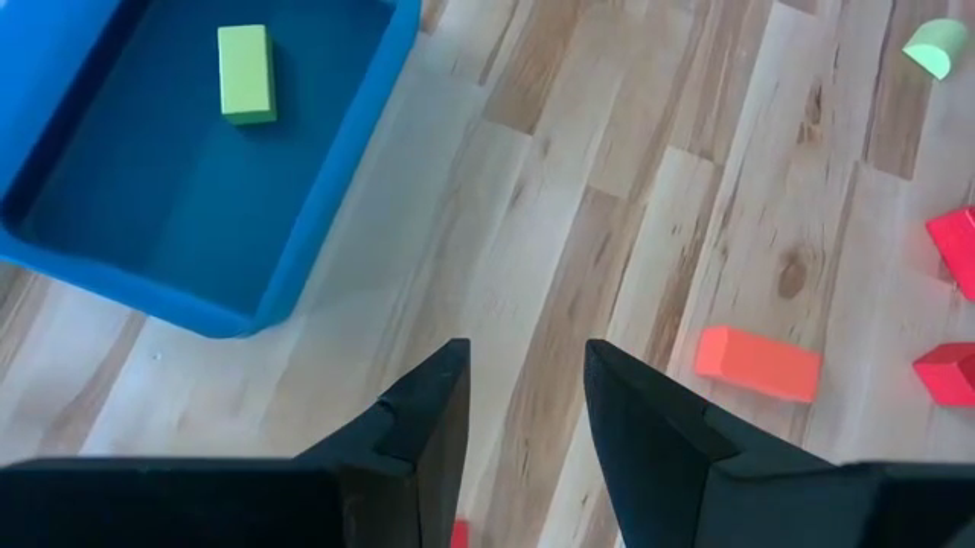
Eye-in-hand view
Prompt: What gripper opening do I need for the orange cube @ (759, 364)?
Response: around 0.031 m

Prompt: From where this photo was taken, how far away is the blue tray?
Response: around 0.305 m

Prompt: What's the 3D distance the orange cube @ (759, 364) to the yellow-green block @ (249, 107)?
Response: around 0.346 m

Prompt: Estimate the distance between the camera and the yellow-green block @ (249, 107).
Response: around 0.302 m

